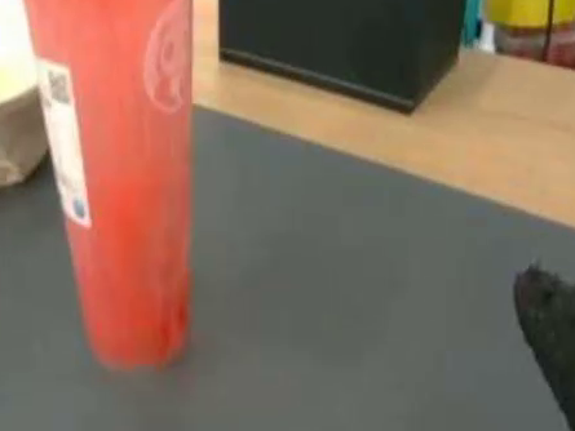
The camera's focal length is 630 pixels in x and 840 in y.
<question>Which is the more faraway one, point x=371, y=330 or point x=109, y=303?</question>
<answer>point x=371, y=330</answer>
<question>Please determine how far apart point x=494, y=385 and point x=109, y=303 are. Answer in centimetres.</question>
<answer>19.5</answer>
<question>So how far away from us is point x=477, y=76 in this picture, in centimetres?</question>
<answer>61.9</answer>
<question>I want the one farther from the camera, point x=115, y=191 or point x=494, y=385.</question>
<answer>point x=494, y=385</answer>
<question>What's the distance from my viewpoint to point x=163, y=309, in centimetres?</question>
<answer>30.7</answer>
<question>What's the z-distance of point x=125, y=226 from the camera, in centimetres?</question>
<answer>27.9</answer>
